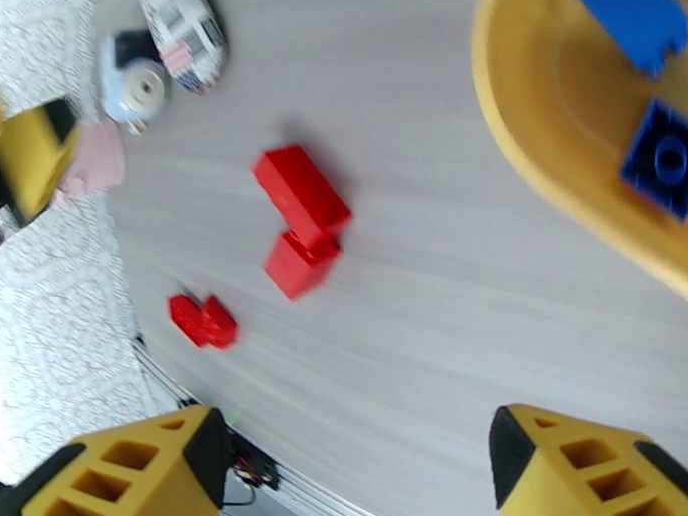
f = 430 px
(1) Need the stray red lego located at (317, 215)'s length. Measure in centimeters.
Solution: 6.6 cm
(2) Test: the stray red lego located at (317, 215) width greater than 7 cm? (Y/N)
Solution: N
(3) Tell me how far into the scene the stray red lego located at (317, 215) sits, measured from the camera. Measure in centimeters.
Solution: 24.6 cm
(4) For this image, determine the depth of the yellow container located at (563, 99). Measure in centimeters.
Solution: 16.4 cm
